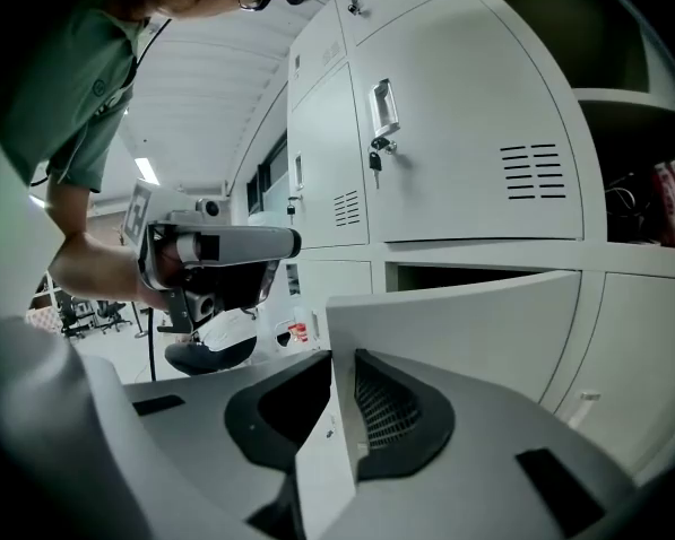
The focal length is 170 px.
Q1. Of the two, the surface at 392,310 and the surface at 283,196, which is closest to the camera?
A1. The surface at 392,310.

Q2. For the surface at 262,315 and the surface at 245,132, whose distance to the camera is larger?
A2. The surface at 245,132.

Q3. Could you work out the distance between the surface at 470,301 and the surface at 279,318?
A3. Roughly 1.68 meters.

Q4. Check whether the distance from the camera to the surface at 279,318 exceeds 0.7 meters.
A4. Yes.

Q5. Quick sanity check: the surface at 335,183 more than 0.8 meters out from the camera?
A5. No.

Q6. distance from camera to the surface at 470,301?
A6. Roughly 0.09 meters.

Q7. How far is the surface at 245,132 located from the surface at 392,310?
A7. Roughly 3.20 meters.

